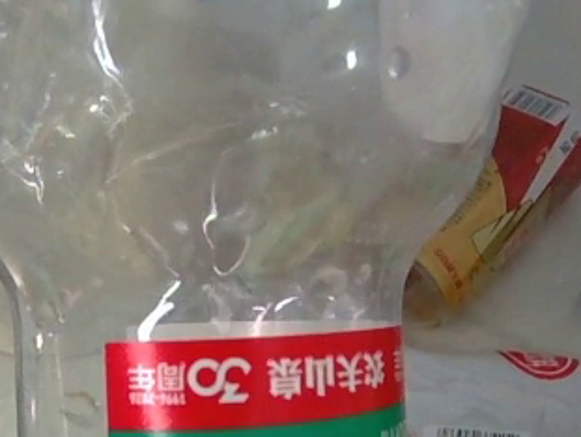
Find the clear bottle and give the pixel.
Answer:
(234, 165)

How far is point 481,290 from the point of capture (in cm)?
43.5

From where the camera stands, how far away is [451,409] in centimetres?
33.9

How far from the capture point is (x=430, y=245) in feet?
1.259

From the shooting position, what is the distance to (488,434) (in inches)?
13.30

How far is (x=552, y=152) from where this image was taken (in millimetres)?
416
